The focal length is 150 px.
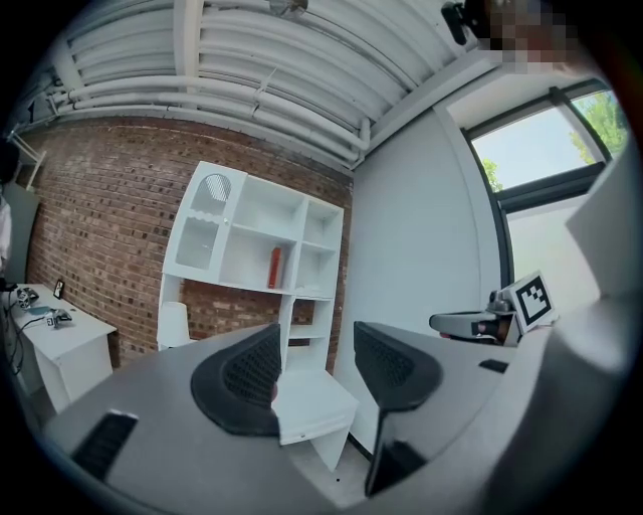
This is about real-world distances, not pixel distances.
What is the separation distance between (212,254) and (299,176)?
3.376 ft

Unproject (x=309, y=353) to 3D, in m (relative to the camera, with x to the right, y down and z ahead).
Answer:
(-0.087, 0.750, 1.034)

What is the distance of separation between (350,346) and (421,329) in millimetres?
648

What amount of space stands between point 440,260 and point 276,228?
42.56 inches

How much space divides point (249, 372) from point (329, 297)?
3.083ft

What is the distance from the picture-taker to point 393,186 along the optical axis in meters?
1.115

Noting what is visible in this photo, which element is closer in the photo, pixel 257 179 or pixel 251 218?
pixel 257 179

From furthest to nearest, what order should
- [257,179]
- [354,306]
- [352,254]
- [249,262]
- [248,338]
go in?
[352,254], [354,306], [249,262], [257,179], [248,338]

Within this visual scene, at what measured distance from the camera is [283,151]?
4.110 ft

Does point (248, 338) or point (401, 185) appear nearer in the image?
point (248, 338)

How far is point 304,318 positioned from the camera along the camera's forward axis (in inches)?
45.41

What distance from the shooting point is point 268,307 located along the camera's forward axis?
1050 millimetres

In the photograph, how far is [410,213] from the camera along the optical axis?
0.950 m

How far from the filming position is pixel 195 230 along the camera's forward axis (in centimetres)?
63.3

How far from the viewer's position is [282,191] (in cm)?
92.6

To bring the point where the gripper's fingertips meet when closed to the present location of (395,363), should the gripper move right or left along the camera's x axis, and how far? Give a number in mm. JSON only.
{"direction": "right", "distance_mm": 26}

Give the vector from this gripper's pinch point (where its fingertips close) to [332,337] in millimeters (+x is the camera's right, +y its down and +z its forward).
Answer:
(88, 690, 1156)

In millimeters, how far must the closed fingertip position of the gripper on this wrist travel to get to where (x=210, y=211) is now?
864

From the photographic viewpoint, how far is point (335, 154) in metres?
1.307

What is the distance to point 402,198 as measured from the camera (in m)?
1.026

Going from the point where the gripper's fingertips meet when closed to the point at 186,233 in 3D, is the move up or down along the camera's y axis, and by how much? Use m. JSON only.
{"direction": "up", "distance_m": 0.160}

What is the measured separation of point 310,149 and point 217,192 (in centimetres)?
96.8

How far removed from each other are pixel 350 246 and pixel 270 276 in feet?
2.783

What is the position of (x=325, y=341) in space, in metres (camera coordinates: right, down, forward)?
(0.024, 0.577, 0.930)

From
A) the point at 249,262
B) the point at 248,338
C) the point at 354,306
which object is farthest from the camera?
the point at 354,306

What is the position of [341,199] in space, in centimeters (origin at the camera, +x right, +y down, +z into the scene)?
(20.3, -57.2, 150.2)
